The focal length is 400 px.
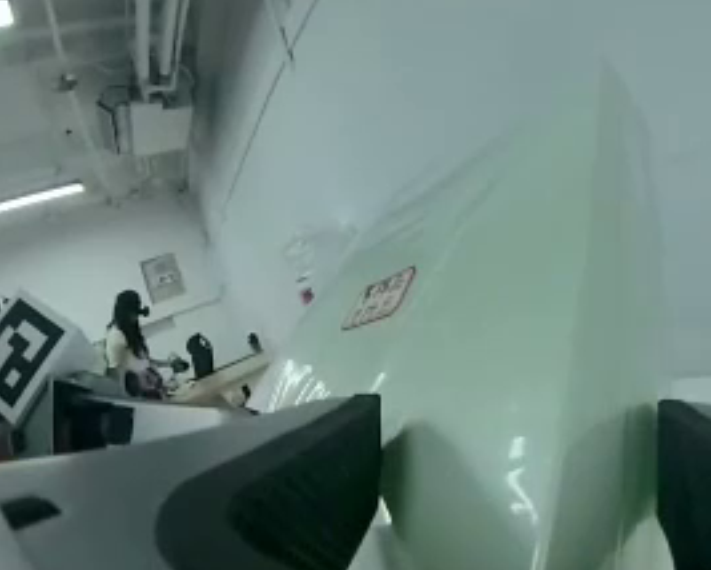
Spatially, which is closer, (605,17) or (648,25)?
(648,25)

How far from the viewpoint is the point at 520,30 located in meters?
0.692

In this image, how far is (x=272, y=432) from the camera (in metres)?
0.083

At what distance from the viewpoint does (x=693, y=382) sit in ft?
1.460

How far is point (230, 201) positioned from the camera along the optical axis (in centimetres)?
375.4

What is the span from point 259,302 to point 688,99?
3896 millimetres

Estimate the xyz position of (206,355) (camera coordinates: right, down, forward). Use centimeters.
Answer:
(-143.7, 68.5, 412.1)

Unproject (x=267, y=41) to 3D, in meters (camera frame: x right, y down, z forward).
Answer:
(-0.534, -1.220, 1.950)

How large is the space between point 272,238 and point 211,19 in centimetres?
174.4

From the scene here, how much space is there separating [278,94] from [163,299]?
4328 millimetres

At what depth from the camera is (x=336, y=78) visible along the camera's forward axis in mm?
1447

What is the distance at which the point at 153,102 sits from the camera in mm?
3173

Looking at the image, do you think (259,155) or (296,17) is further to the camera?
(259,155)

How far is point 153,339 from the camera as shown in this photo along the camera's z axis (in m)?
5.504

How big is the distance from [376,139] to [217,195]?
3.366 m

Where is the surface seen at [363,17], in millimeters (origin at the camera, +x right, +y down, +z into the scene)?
(-29, -863, 1174)

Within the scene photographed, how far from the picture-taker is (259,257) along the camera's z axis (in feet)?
11.212

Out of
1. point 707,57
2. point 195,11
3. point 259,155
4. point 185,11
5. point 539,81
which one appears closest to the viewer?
point 707,57

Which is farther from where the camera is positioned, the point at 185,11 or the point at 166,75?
the point at 166,75

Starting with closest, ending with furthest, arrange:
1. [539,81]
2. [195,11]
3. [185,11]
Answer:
[539,81]
[185,11]
[195,11]

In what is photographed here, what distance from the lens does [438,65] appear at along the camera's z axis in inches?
37.61

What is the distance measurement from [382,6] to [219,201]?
3.506 m

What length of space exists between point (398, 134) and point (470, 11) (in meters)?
0.473
